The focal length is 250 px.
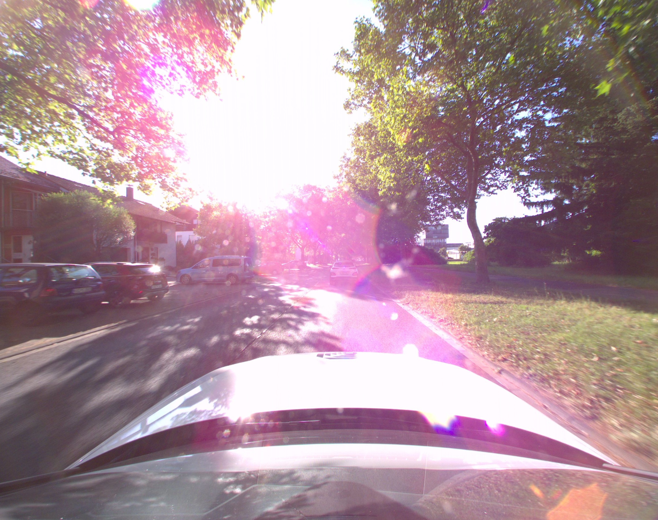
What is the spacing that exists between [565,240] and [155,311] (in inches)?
992

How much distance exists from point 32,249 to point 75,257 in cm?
194

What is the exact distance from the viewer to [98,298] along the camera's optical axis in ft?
22.7

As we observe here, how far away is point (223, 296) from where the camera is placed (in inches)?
431

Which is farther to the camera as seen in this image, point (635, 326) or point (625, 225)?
point (625, 225)

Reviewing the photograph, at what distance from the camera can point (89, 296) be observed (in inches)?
259

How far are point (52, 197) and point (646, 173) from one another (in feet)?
122

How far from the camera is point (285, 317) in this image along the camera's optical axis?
22.0 feet

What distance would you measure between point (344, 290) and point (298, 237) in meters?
40.8

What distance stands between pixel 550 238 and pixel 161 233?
3687 cm

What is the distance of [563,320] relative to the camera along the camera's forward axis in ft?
16.9

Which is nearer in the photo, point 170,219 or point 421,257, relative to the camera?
point 170,219

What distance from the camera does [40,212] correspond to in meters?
17.1

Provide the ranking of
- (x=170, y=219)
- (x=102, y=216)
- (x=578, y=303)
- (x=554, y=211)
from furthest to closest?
(x=170, y=219) → (x=554, y=211) → (x=102, y=216) → (x=578, y=303)

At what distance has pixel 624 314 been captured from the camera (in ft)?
17.2

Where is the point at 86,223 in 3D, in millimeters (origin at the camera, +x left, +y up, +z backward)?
(14683, 2086, -14658)

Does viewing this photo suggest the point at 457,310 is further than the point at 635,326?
Yes

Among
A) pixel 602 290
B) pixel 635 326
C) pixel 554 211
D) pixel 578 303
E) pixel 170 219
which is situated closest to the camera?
pixel 635 326

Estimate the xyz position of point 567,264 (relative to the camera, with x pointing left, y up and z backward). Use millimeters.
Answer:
(-22074, -607, -23203)

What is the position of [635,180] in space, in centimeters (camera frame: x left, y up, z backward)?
(-1967, 502, -1607)

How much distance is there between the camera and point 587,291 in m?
8.71

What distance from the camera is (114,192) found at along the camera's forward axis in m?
8.47

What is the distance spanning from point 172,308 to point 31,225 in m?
17.6
